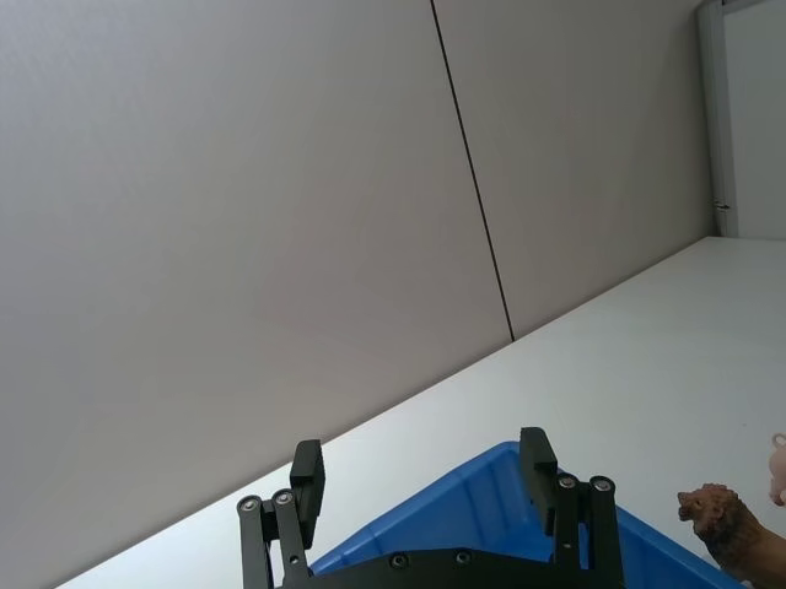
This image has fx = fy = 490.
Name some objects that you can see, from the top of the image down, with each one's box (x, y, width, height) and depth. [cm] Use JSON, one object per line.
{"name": "blue plastic bin", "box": [313, 442, 429, 147], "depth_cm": 35.0}
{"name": "brown bear figurine", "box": [678, 483, 108, 106], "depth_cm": 26.1}

